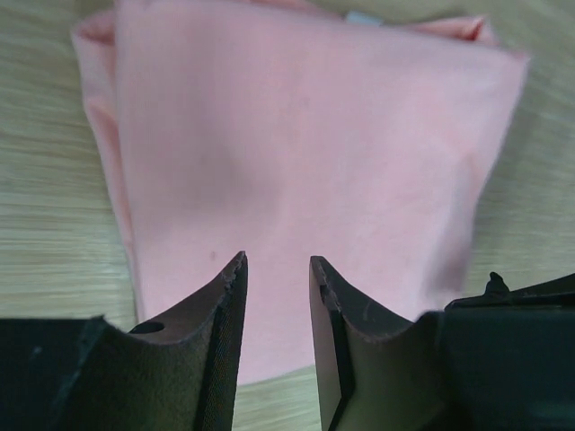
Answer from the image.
To get the small white tag @ (x=354, y=17) to the pink cloth @ (x=286, y=134), which way does it have to go in the frame: down or up?
1: down 2: up
Answer: 1
From the camera's viewpoint, is the small white tag @ (x=354, y=17) to the left of the gripper?
1: No 2: Yes
Answer: 1
